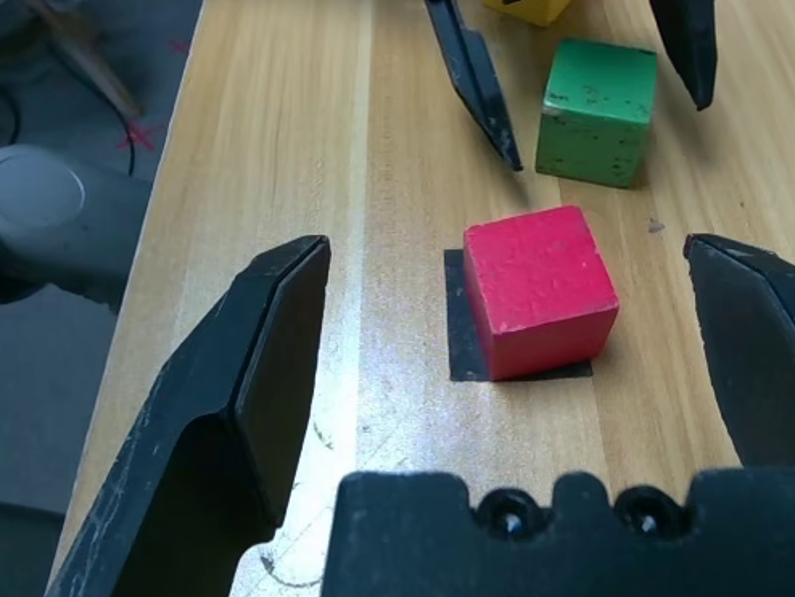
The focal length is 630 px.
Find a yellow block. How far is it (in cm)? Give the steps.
Pixel: (538, 8)
Endpoints: (492, 9), (569, 3)
Apparent size = √((569 − 492)² + (9 − 3)²) = 77 px
Physical size ≈ 4.0 cm
Depth = focal length × physical size ÷ apparent size = 630 × 4.0 ÷ 77 = 32.7 cm
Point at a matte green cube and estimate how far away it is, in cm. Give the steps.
Pixel: (599, 100)
Endpoints: (586, 180), (607, 45)
Apparent size = √((607 − 586)² + (180 − 45)²) = 137 px
Physical size ≈ 5.5 cm
Depth = focal length × physical size ÷ apparent size = 630 × 5.5 ÷ 137 = 25.3 cm
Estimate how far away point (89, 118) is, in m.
1.466
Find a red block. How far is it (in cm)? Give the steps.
Pixel: (538, 282)
Endpoints: (521, 217), (561, 364)
Apparent size = √((561 − 521)² + (364 − 217)²) = 152 px
Physical size ≈ 5.2 cm
Depth = focal length × physical size ÷ apparent size = 630 × 5.2 ÷ 152 = 21.6 cm
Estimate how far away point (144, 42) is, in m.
1.615
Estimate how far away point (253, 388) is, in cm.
8.4
